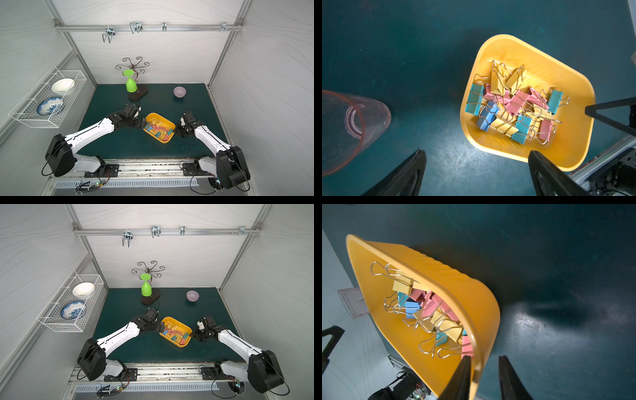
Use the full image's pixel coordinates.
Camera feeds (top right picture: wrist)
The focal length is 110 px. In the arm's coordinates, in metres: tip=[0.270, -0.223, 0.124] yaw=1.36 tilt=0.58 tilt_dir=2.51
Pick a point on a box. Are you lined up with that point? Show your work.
Box: pixel (509, 38)
Going straight down, the gripper lands at: (467, 137)
Gap right in the picture ≈ 0.063 m
Gap up in the picture ≈ 0.132 m
Picture right, in the arm's axes = (cos(yaw), sin(yaw)) = (cos(1.36), sin(1.36)) = (0.209, 0.978)
Picture up, in the arm's axes = (-sin(yaw), cos(yaw)) = (-0.978, 0.209)
Move = gap right × picture right + gap up × picture up = 0.063 × (0.209, 0.978) + 0.132 × (-0.978, 0.209) = (-0.116, 0.089) m
Goal = tip + move = (0.270, -0.223) + (-0.116, 0.089) = (0.154, -0.134) m
Length of the move = √((-0.116)² + 0.089²) = 0.146 m
Lined up (within 0.02 m)? 0.146 ≥ 0.02, so no
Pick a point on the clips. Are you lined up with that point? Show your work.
Clips: pixel (513, 105)
Going straight down, the gripper lands at: (467, 137)
Gap right in the picture ≈ 0.101 m
Gap up in the picture ≈ 0.038 m
Picture right, in the arm's axes = (cos(yaw), sin(yaw)) = (cos(1.36), sin(1.36)) = (0.209, 0.978)
Picture up, in the arm's axes = (-sin(yaw), cos(yaw)) = (-0.978, 0.209)
Move = gap right × picture right + gap up × picture up = 0.101 × (0.209, 0.978) + 0.038 × (-0.978, 0.209) = (-0.016, 0.107) m
Goal = tip + move = (0.270, -0.223) + (-0.016, 0.107) = (0.254, -0.116) m
Length of the move = √((-0.016)² + 0.107²) = 0.108 m
Lined up (within 0.02 m)? 0.108 ≥ 0.02, so no
